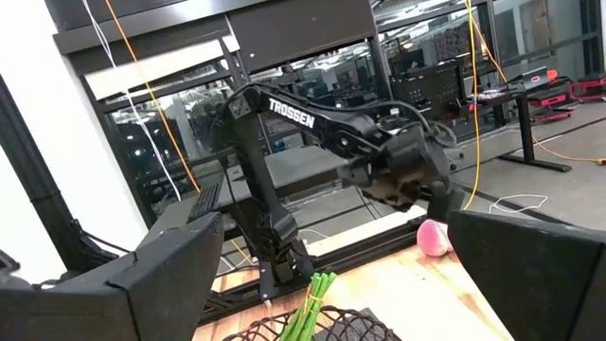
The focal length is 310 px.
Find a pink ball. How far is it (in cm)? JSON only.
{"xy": [432, 241], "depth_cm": 63.4}
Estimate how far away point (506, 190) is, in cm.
263.9
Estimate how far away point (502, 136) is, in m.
3.979
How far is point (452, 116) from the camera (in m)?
2.388
